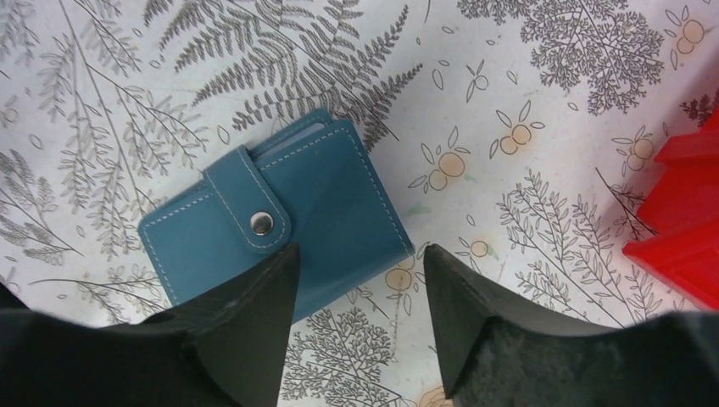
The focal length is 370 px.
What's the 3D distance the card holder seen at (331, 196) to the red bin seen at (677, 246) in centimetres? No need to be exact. 13
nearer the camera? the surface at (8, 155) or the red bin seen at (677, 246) red bin seen at (677, 246)
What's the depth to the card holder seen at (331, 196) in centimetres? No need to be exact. 15
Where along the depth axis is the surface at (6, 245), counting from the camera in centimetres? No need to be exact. 18
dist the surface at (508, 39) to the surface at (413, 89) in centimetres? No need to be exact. 5
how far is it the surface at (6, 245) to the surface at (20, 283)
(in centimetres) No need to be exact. 2
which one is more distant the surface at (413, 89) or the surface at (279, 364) surface at (413, 89)
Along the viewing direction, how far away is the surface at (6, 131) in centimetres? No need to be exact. 17
